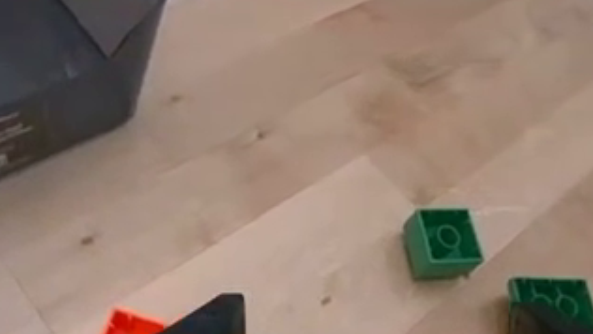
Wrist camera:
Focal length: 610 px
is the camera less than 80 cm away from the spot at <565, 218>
Yes.
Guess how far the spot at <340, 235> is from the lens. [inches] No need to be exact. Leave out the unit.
13
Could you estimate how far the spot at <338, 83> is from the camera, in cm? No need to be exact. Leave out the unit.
39
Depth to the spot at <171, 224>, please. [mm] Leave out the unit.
305
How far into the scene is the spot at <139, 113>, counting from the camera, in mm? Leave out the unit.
337
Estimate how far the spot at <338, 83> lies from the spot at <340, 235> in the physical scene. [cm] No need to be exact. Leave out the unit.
11
